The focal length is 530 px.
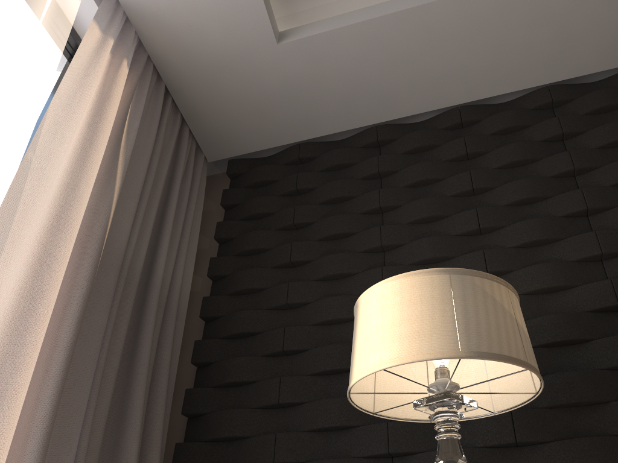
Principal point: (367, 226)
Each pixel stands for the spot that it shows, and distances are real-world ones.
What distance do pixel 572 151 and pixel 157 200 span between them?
1700 mm

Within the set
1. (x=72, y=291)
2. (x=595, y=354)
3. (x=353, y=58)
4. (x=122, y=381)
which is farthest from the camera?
(x=353, y=58)

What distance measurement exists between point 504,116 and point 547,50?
315 mm

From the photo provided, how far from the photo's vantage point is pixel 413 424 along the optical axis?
173cm

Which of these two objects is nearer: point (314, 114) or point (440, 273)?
point (440, 273)

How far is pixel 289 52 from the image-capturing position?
2.23m

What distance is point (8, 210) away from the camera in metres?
1.41

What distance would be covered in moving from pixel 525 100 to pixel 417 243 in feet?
2.84

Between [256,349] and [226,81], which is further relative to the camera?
[226,81]

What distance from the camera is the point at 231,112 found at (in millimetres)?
2496

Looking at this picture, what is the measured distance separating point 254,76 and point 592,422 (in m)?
1.86

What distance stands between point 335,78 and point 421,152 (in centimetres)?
51

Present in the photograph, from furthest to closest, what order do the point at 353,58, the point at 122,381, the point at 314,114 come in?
the point at 314,114 > the point at 353,58 > the point at 122,381

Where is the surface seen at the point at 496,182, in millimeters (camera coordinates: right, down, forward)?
(531, -178, 2185)

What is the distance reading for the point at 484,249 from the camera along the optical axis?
2.00 m

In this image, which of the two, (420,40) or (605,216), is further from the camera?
(420,40)

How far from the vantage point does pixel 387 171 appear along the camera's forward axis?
2.39 m

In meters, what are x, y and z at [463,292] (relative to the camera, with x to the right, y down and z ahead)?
(0.22, 0.15, 1.19)

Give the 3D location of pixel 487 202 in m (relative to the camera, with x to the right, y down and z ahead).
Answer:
(0.49, -0.10, 2.17)

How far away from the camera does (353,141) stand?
2583 mm

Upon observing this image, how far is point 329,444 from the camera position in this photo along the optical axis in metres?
1.80

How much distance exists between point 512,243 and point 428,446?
791 millimetres

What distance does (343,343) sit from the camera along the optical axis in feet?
6.43
